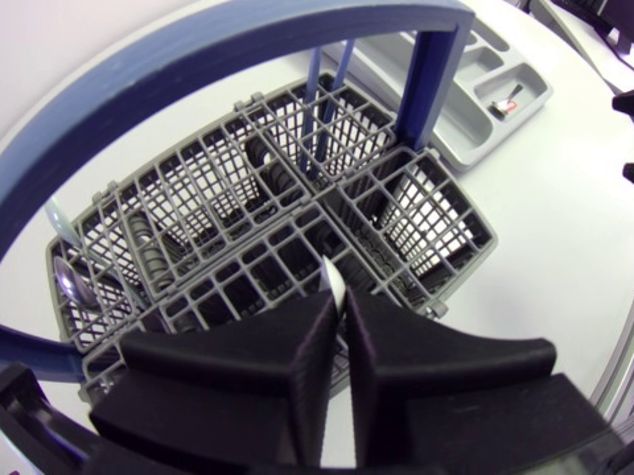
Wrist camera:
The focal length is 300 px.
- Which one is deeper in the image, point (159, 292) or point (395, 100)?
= point (395, 100)
